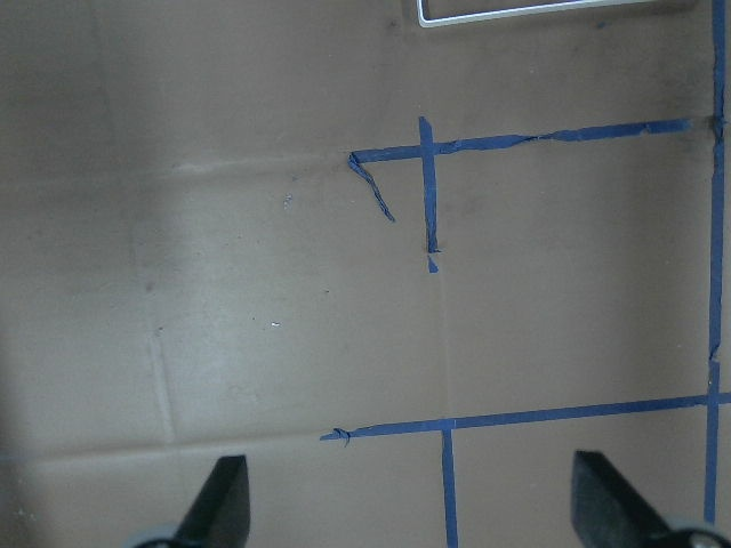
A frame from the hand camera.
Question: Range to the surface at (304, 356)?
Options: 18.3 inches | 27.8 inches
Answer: 18.3 inches

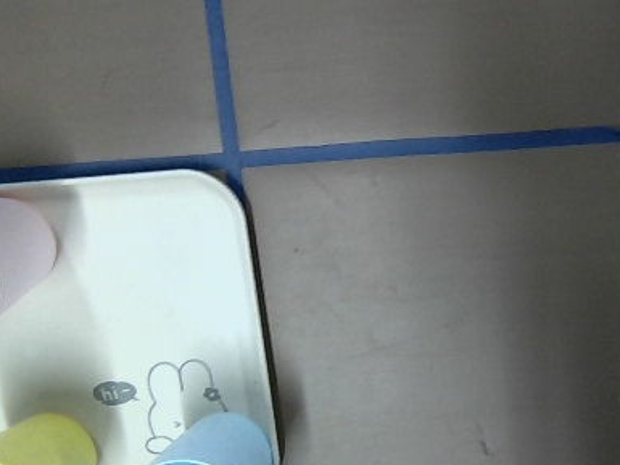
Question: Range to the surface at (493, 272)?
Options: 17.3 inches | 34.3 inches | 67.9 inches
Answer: 17.3 inches

